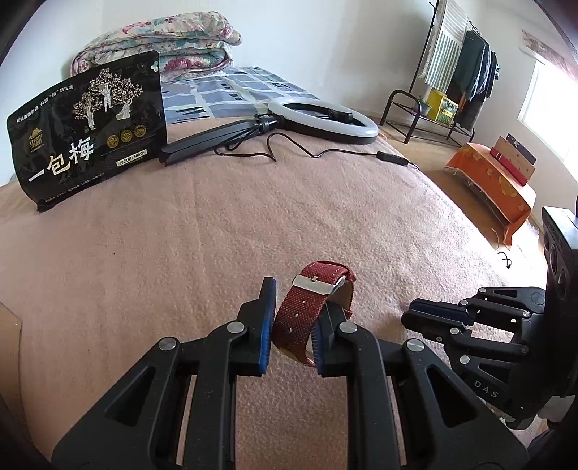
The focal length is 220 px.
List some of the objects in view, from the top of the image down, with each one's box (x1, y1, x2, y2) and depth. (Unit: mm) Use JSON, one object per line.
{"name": "yellow box", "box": [427, 89, 458, 125], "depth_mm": 1463}
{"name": "white ring light", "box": [268, 97, 379, 138], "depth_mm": 400}

